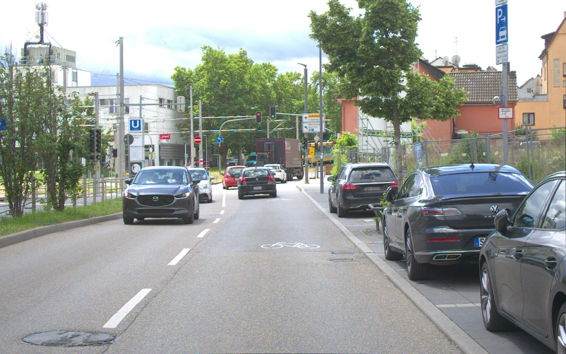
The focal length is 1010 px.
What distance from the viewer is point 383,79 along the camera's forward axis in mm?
20357

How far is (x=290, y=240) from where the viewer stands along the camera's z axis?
64.8 feet

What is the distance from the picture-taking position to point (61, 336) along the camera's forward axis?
8959 millimetres

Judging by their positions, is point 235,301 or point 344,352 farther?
point 235,301

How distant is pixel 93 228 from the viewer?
75.5ft

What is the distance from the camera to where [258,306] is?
35.3 ft

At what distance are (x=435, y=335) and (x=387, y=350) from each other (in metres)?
0.87

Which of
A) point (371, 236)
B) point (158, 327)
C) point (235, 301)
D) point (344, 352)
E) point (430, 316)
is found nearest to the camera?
point (344, 352)

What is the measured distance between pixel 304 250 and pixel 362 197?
904cm

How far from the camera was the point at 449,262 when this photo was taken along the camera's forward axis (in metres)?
11.7

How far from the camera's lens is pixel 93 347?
8546mm

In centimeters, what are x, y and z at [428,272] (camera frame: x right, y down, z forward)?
(181, 120, 1236)

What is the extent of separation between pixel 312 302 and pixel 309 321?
1405 mm

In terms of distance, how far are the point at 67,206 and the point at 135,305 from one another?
54.7 feet

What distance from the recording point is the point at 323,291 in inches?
480

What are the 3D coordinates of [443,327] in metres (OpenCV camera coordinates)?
(1.51, 1.43, 9.40)

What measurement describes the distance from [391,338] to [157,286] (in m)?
4.33

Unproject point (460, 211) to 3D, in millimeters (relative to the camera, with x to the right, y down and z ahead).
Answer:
(2090, 446, 11770)

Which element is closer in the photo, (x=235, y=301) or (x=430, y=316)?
(x=430, y=316)

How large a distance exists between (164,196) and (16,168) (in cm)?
426

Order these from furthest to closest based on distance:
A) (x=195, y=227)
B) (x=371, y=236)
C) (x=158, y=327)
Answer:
(x=195, y=227)
(x=371, y=236)
(x=158, y=327)

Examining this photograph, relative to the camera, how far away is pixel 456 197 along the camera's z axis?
1168 cm
